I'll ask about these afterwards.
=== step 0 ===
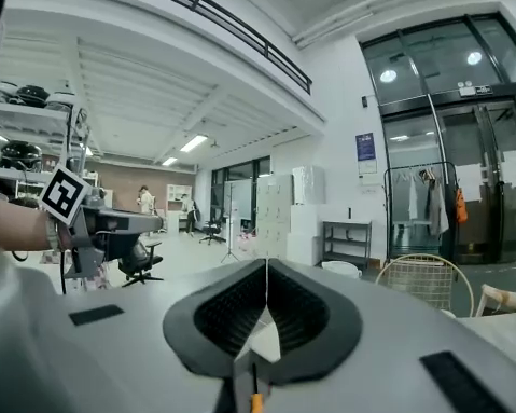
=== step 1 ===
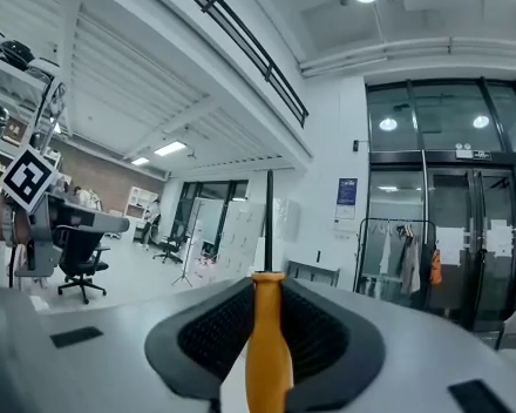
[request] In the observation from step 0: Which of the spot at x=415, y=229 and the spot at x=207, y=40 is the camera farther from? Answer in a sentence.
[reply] When the spot at x=415, y=229 and the spot at x=207, y=40 are compared by camera distance, the farther is the spot at x=415, y=229.
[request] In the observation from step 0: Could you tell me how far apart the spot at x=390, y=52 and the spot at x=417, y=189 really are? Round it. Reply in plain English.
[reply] Straight-line distance, the spot at x=390, y=52 to the spot at x=417, y=189: 9 feet.
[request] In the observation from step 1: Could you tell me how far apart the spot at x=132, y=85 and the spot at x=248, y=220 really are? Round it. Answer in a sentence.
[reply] Between the spot at x=132, y=85 and the spot at x=248, y=220, the distance is 9 feet.
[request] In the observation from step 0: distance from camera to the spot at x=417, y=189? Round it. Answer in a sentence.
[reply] The photo places the spot at x=417, y=189 at a depth of 6 feet.
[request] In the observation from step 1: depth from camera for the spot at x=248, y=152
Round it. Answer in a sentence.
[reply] The distance between the lens and the spot at x=248, y=152 is 12 feet.
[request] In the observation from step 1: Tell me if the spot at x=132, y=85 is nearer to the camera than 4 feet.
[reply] Nope.
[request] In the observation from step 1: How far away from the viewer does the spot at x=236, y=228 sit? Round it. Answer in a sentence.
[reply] The spot at x=236, y=228 appears at a camera distance of 11 feet.
